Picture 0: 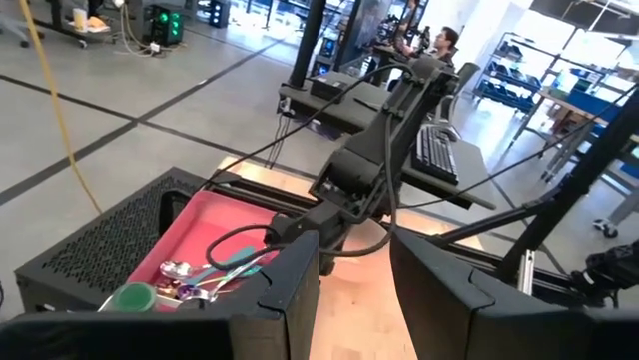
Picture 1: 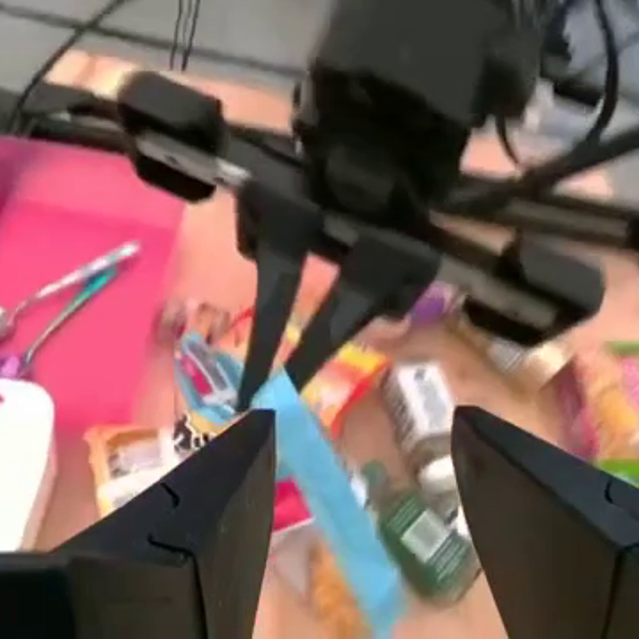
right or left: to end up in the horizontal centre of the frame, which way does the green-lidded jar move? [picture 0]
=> right
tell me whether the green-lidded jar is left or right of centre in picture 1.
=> right
